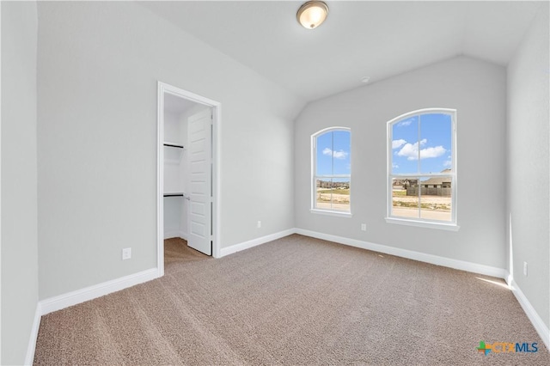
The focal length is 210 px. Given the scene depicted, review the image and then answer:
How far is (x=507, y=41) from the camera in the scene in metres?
2.18

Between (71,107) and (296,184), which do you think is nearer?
(71,107)

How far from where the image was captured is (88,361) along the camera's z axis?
1375mm

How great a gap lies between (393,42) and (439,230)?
2556mm

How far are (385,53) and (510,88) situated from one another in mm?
1413

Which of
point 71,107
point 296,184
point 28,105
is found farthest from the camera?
point 296,184

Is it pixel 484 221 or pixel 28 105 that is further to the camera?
pixel 484 221

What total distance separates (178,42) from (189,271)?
2.75 m

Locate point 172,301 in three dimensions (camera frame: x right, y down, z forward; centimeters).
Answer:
(-99, 114, 206)

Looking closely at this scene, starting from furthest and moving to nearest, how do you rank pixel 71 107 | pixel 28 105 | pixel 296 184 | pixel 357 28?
pixel 296 184 → pixel 357 28 → pixel 71 107 → pixel 28 105

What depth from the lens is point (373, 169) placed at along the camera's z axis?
3572 mm

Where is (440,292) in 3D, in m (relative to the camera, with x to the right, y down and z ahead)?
(1.74, 1.15, 2.23)

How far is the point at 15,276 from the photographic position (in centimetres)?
113

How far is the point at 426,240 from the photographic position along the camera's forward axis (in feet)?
10.1

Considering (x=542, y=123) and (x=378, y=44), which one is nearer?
(x=542, y=123)

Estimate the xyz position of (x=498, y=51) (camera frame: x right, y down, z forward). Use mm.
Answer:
(2503, -1471, 2385)

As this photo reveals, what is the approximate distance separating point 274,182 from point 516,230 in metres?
3.24

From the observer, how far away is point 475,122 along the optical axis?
2736 mm

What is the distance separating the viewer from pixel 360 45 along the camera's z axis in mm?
2623

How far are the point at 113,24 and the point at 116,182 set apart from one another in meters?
1.53

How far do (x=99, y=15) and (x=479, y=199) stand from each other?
15.2 ft

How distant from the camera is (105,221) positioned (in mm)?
2135

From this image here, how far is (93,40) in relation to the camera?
6.58 ft
